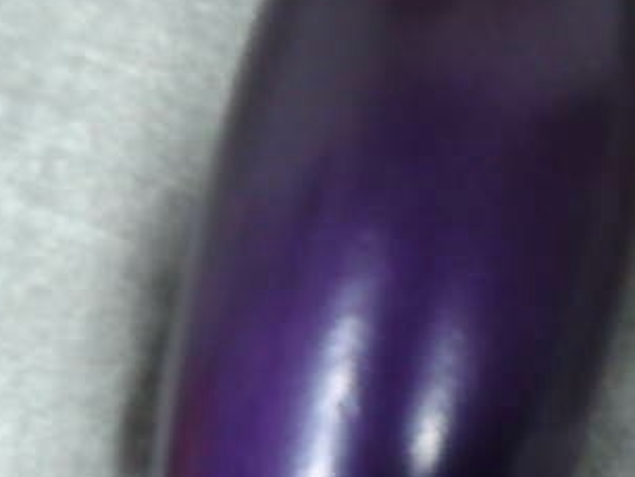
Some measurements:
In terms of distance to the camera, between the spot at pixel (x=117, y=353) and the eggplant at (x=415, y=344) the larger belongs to the spot at pixel (x=117, y=353).
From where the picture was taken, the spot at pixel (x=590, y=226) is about 8.5 centimeters away.
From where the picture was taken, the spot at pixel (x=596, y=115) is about 8.4 centimeters away.
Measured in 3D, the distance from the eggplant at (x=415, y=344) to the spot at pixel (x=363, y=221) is 1.1 centimeters.
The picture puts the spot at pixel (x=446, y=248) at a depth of 8.0 centimeters.
